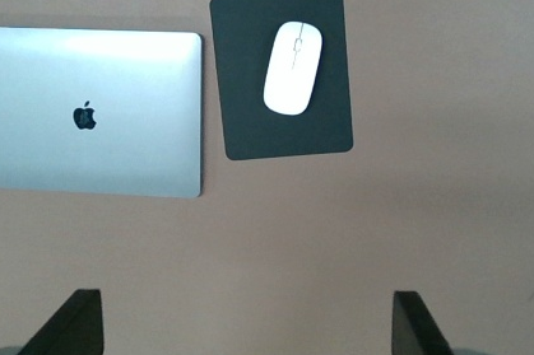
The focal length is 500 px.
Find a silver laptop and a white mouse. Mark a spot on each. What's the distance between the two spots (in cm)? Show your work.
Silver laptop: at (83, 111), depth ~ 63.3 cm
White mouse: at (297, 42), depth ~ 59.1 cm
Gap across the image ~ 28.5 cm
Depth gap = 63.3 - 59.1 = 4.2 cm
Distance = sqrt(gap across the image**2 + depth gap**2) = sqrt(28.5**2 + 4.2**2) = 28.8 cm
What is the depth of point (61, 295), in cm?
68.5
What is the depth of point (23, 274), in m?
0.683
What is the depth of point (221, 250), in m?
0.664
